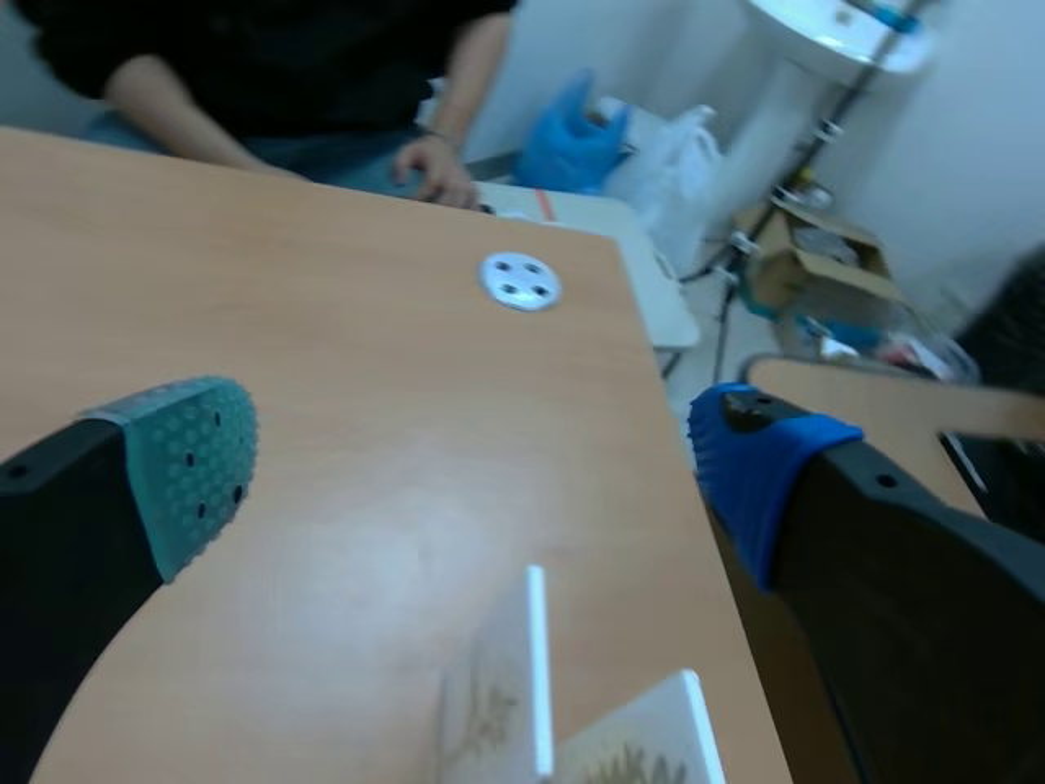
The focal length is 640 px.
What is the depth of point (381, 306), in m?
0.520
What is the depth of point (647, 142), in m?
1.902
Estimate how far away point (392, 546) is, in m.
0.393
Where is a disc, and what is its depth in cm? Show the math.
Location: (518, 280)
Opposite edges: (482, 262), (558, 300)
Apparent size = √((558 − 482)² + (300 − 262)²) = 85 px
Actual size ≈ 7.9 cm
Distance from the camera = focal length × actual size / apparent size = 640 × 7.9 / 85 = 59.5 cm
